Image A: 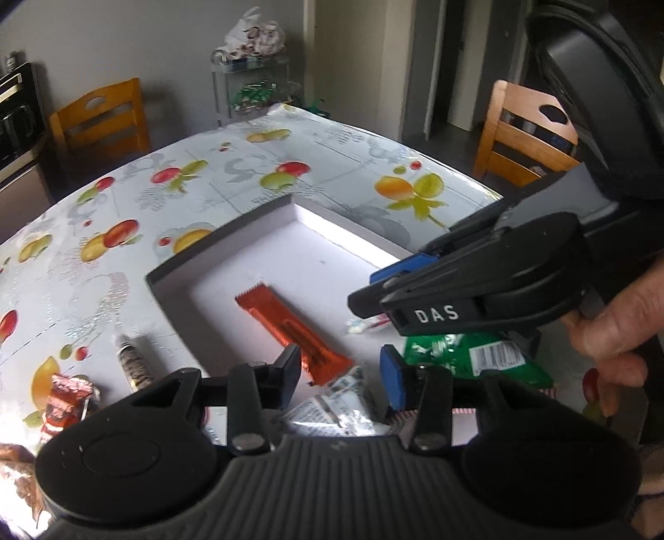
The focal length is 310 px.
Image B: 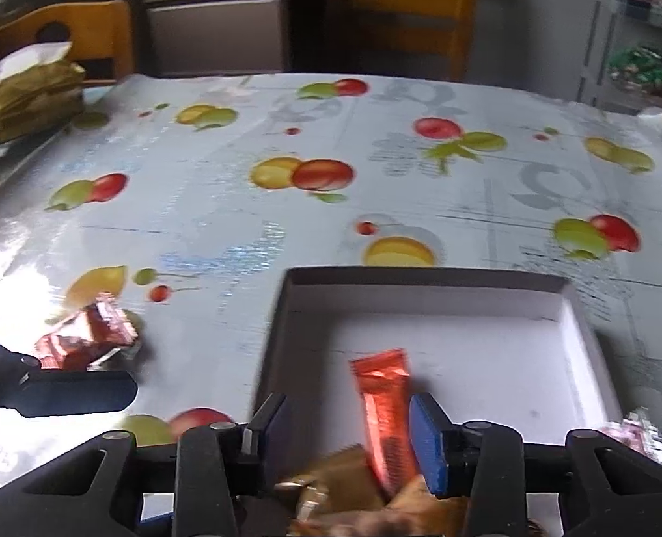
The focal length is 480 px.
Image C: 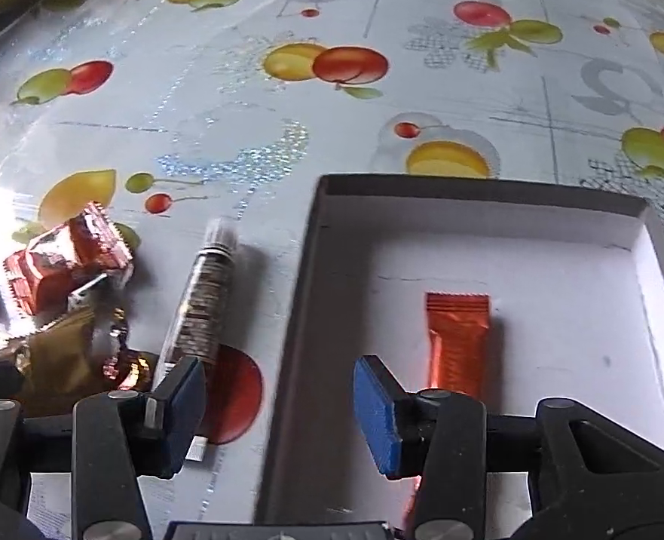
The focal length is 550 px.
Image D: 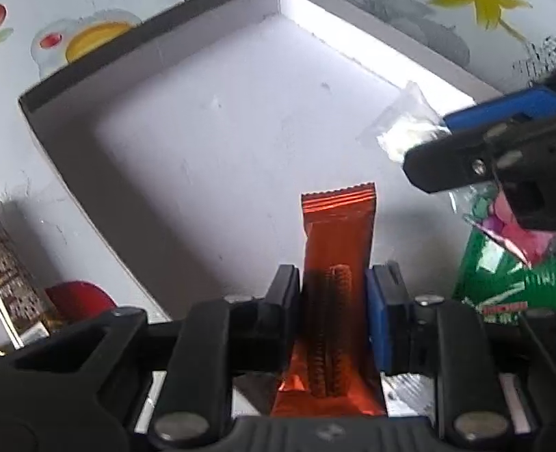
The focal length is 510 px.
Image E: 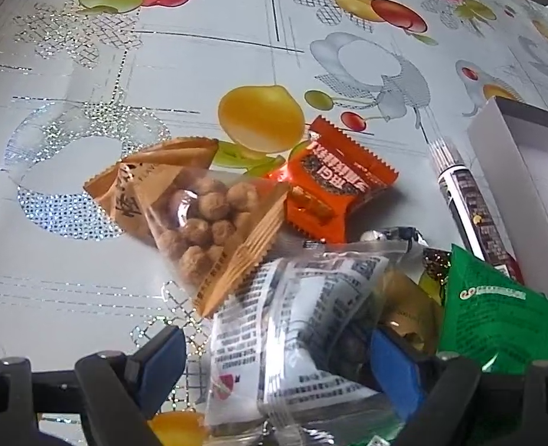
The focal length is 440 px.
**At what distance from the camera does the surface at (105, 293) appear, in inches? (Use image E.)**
Roughly 7.0in from the viewpoint.

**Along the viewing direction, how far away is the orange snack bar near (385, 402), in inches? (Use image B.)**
Roughly 10.2in.

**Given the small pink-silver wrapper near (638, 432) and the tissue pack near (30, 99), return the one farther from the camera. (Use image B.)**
I'd go with the tissue pack.

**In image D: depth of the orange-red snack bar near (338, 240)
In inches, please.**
6.0in from the camera.

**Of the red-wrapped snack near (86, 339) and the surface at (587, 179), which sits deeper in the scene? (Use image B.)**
The surface at (587, 179) is further away.

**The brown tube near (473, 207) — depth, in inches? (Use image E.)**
9.5in or so.

